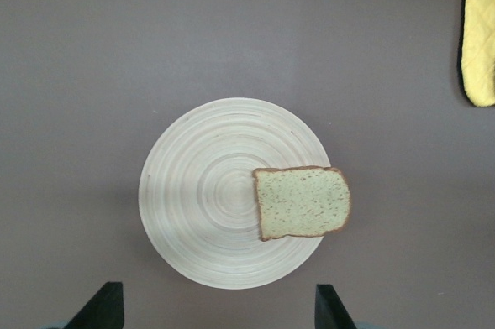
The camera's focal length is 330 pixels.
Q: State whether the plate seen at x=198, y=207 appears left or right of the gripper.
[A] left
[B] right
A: [A] left
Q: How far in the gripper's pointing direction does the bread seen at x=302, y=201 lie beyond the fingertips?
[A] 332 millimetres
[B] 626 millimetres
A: [A] 332 millimetres
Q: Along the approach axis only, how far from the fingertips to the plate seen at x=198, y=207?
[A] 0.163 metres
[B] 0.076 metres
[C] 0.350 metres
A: [C] 0.350 metres
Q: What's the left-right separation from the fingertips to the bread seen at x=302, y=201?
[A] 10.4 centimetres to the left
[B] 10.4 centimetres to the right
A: [B] 10.4 centimetres to the right
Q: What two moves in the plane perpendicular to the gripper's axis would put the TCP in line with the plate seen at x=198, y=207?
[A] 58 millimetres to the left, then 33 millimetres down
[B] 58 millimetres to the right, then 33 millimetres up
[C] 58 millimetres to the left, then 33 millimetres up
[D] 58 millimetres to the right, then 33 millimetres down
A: [A] 58 millimetres to the left, then 33 millimetres down
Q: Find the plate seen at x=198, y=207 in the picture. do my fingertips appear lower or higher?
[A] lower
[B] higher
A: [A] lower
